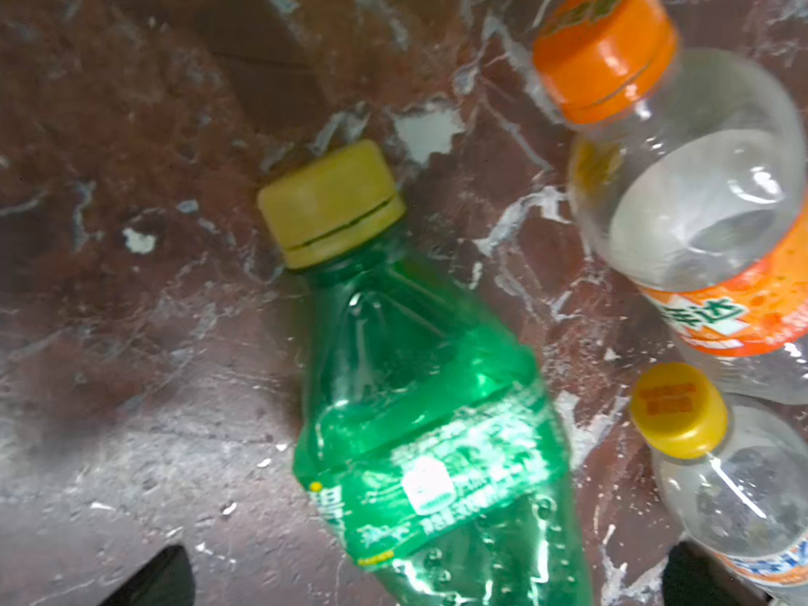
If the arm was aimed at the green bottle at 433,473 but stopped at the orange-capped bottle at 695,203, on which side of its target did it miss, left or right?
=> Right.
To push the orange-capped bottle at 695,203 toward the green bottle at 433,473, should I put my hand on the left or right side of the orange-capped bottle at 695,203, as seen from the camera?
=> Right.
